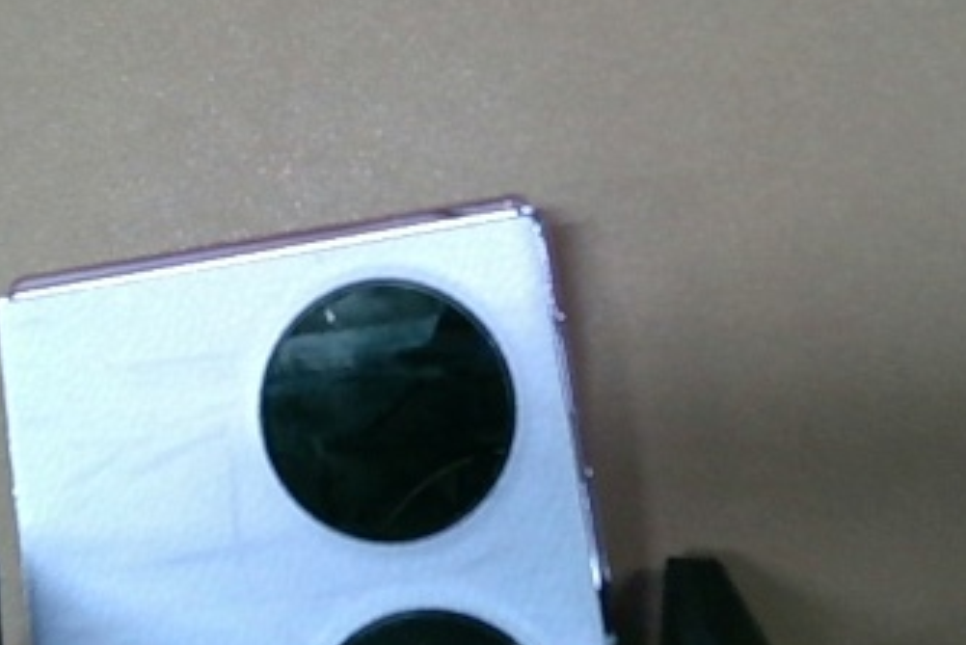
**If I'm looking through this camera, how far away is the phone at (319, 553)? (Unit: centimeters) Reply in plain English.**
The phone at (319, 553) lies at roughly 13.8cm from the camera.

**Up or down, in the image from the gripper's camera, to point the fingers at the phone at (319, 553)? Reply in plain English.**
To point straight at the phone at (319, 553), the robot's hand shifts in its camera picture up.

